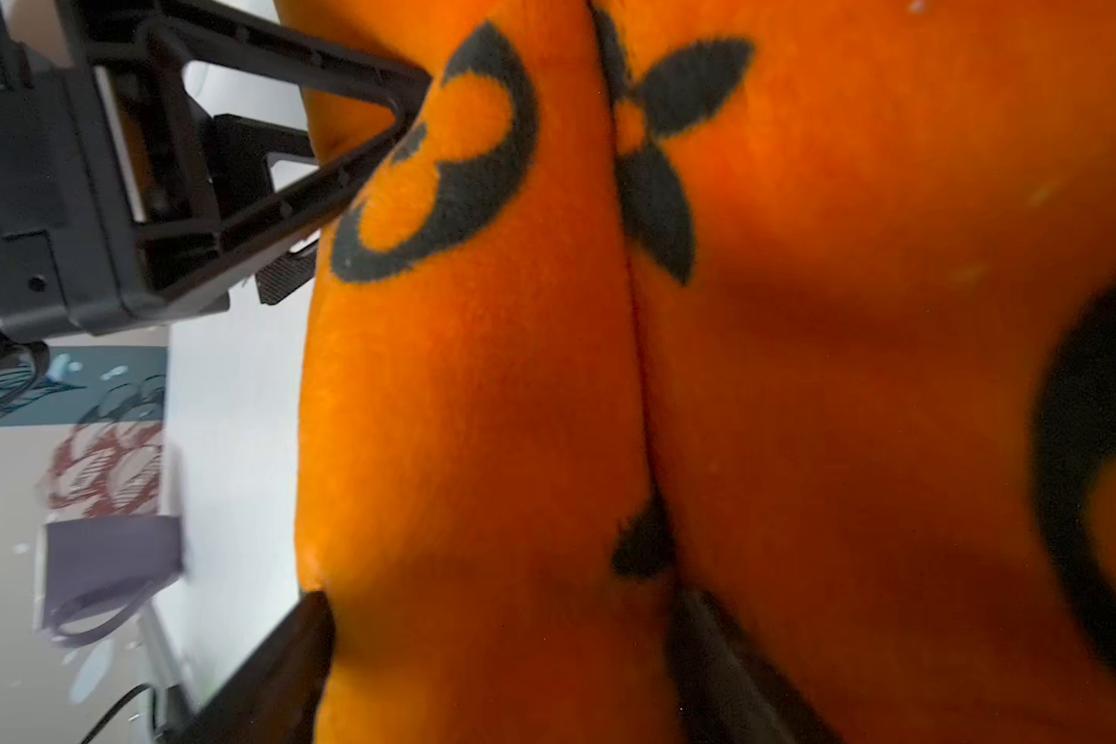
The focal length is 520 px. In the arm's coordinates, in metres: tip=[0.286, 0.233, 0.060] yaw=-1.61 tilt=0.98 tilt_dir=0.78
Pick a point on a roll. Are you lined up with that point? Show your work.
Roll: pixel (465, 383)
Where the gripper would land, going straight down: (504, 618)
Offset right in the image ≈ 0.001 m
Offset up in the image ≈ 0.039 m
Image right, in the arm's axes = (cos(yaw), sin(yaw)) = (cos(-1.61), sin(-1.61)) = (-0.039, -0.999)
Image up, in the arm's axes = (-sin(yaw), cos(yaw)) = (0.999, -0.039)
Move = offset right × image right + offset up × image up = 0.001 × (-0.039, -0.999) + 0.039 × (0.999, -0.039) = (0.039, -0.003) m
Target = tip + move = (0.286, 0.233) + (0.039, -0.003) = (0.325, 0.230) m
Distance to move = √(0.039² + (-0.003)²) = 0.039 m
Lined up (within 0.02 m)? 0.039 ≥ 0.02, so no
